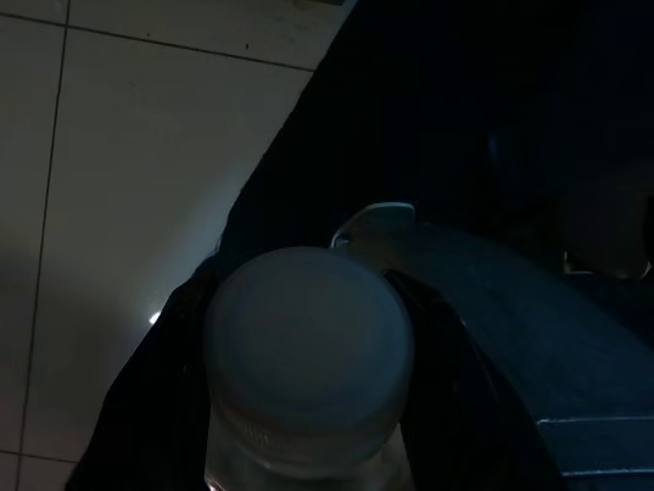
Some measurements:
| grip width for the pale cap | 34 millimetres. |
